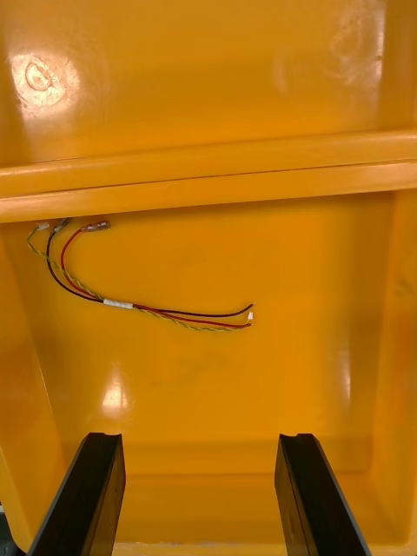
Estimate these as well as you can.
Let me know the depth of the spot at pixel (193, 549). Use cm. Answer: 27.8 centimetres
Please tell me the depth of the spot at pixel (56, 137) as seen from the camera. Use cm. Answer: 24.7 centimetres
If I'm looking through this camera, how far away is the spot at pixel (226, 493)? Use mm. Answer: 322 millimetres
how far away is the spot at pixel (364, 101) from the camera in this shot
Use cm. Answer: 23.1 centimetres
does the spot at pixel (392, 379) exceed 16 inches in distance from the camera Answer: no
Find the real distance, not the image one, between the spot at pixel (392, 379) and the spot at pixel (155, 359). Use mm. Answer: 197 millimetres
